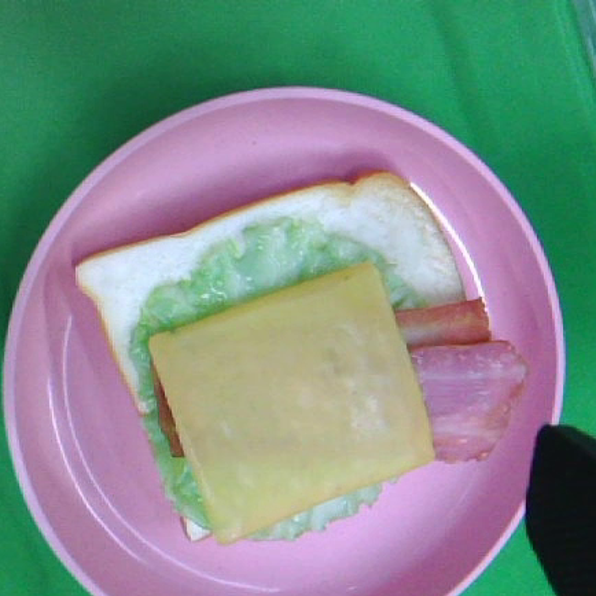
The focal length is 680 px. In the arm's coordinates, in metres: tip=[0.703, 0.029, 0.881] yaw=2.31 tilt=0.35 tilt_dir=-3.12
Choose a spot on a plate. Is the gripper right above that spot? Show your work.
Plate: pixel (335, 591)
Where the gripper would land: (169, 357)
Error right in the picture ~ 0.070 m
Error up in the picture ~ -0.101 m
Picture right, in the arm's axes = (cos(yaw), sin(yaw)) = (cos(2.31), sin(2.31)) = (-0.674, 0.739)
Picture up, in the arm's axes = (-sin(yaw), cos(yaw)) = (-0.739, -0.674)
Move = error right * picture right + error up * picture up = 0.070 * (-0.674, 0.739) + (-0.101) * (-0.739, -0.674) = (0.027, 0.120) m
Goal = tip + move = (0.703, 0.029) + (0.027, 0.120) = (0.730, 0.149) m
Distance to move = sqrt(0.027**2 + 0.120**2) = 0.123 m
Lined up (within 0.02 m)? 0.123 >= 0.02, so no
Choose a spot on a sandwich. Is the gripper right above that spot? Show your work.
Sandwich: pixel (293, 337)
Where the gripper would land: (169, 357)
Error right in the picture ~ 0.044 m
Error up in the picture ~ 0.006 m
Picture right, in the arm's axes = (cos(yaw), sin(yaw)) = (cos(2.31), sin(2.31)) = (-0.674, 0.739)
Picture up, in the arm's axes = (-sin(yaw), cos(yaw)) = (-0.739, -0.674)
Move = error right * picture right + error up * picture up = 0.044 * (-0.674, 0.739) + 0.006 * (-0.739, -0.674) = (-0.034, 0.028) m
Goal = tip + move = (0.703, 0.029) + (-0.034, 0.028) = (0.669, 0.057) m
Distance to move = sqrt((-0.034)**2 + 0.028**2) = 0.044 m
Lined up (within 0.02 m)? 0.044 >= 0.02, so no
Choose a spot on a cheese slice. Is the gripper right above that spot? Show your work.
Cheese slice: pixel (293, 390)
Where the gripper would land: (169, 357)
Error right in the picture ~ 0.045 m
Error up in the picture ~ -0.014 m
Picture right, in the arm's axes = (cos(yaw), sin(yaw)) = (cos(2.31), sin(2.31)) = (-0.674, 0.739)
Picture up, in the arm's axes = (-sin(yaw), cos(yaw)) = (-0.739, -0.674)
Move = error right * picture right + error up * picture up = 0.045 * (-0.674, 0.739) + (-0.014) * (-0.739, -0.674) = (-0.020, 0.043) m
Goal = tip + move = (0.703, 0.029) + (-0.020, 0.043) = (0.683, 0.072) m
Distance to move = sqrt((-0.020)**2 + 0.043**2) = 0.047 m
Lined up (within 0.02 m)? 0.047 >= 0.02, so no
